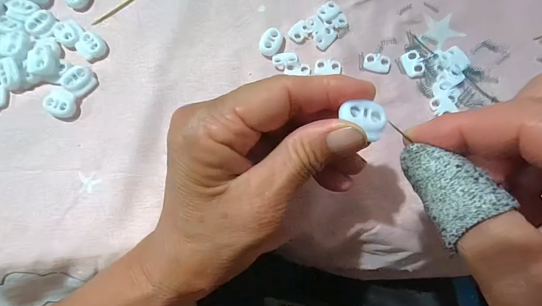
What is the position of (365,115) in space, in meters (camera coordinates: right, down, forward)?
(0.043, -0.017, 0.132)

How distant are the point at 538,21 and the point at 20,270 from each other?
0.40 metres

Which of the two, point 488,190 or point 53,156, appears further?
point 53,156

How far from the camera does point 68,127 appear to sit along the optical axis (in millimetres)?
205

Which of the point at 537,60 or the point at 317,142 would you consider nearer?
the point at 317,142

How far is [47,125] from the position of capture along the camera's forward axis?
20.5 cm

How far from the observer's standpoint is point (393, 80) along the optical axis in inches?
8.23

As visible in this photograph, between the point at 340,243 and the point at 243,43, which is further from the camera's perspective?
the point at 243,43

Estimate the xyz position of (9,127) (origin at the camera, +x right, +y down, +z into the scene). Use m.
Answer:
(-0.185, -0.018, 0.205)

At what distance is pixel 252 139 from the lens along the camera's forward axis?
12.6cm

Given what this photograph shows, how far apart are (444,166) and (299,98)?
6.3cm

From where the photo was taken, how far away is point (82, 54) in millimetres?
215

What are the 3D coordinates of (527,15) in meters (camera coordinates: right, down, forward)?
(0.190, -0.102, 0.215)

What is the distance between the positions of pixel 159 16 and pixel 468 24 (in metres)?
0.23

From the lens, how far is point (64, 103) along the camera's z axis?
0.20m

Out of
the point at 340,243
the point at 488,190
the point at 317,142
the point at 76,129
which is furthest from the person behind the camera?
the point at 76,129

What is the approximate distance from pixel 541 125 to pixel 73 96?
253mm

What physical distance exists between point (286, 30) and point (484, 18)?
0.487 ft

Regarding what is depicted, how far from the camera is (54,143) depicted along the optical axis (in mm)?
203

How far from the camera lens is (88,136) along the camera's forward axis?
8.02 inches

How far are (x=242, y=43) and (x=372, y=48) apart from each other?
0.316ft

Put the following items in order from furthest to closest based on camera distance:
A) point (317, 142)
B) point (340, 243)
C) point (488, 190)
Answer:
point (340, 243) > point (317, 142) > point (488, 190)

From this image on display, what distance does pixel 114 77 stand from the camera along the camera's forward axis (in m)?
0.21
